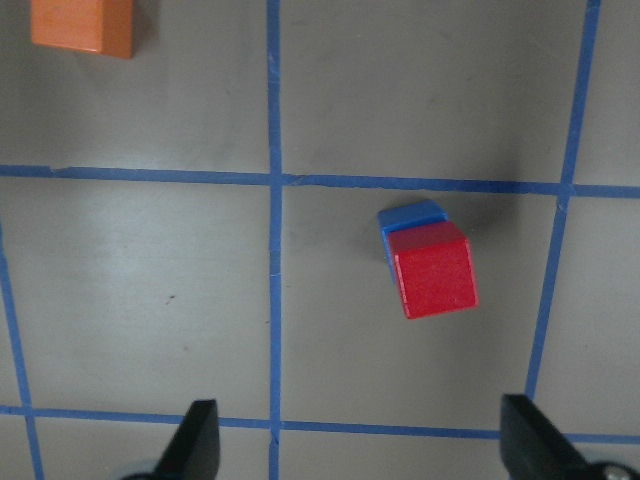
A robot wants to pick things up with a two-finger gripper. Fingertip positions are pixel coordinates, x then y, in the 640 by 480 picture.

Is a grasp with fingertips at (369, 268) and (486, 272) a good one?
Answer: Yes

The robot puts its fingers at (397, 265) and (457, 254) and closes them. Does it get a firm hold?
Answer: No

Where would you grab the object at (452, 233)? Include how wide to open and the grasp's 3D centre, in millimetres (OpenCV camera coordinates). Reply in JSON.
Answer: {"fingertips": [[377, 270], [477, 249]], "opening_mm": 72, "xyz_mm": [75, 14, 333]}

